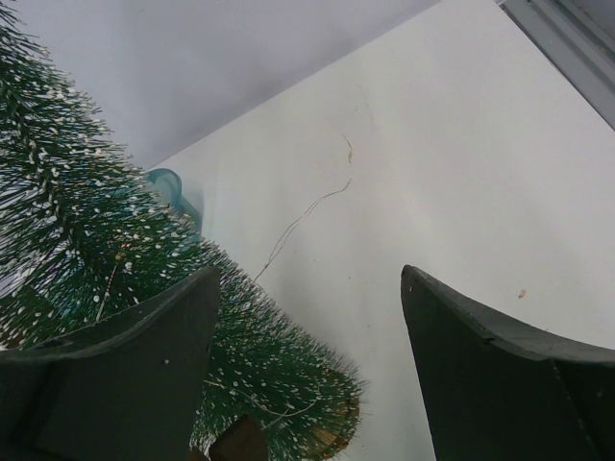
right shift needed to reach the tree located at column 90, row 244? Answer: no
